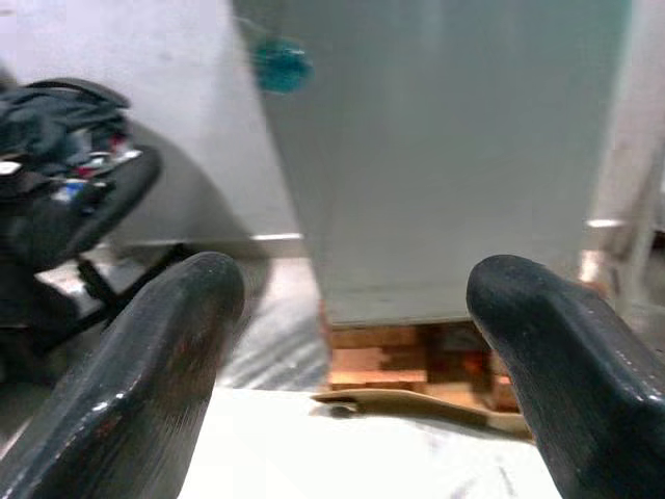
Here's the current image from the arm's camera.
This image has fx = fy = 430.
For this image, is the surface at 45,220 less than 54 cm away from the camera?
No
